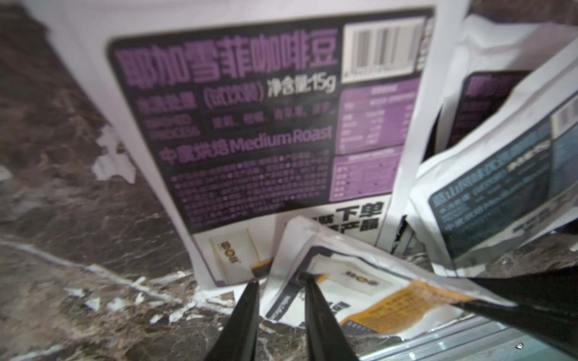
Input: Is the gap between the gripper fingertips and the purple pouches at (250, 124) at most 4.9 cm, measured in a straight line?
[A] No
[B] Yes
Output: [A]
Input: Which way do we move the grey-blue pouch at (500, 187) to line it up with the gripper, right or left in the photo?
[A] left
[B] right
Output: [A]
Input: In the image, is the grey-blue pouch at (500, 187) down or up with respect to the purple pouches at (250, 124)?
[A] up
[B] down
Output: [B]
